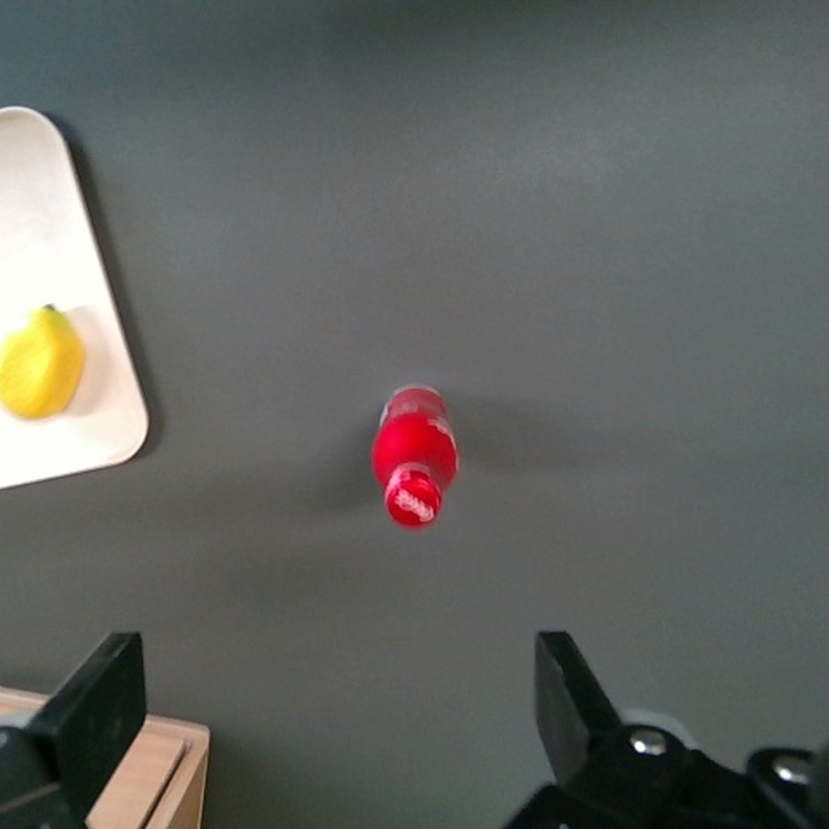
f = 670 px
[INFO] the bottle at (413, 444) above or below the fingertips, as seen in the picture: Above.
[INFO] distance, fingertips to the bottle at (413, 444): 22.0cm.
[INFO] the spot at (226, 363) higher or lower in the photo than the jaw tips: Higher.
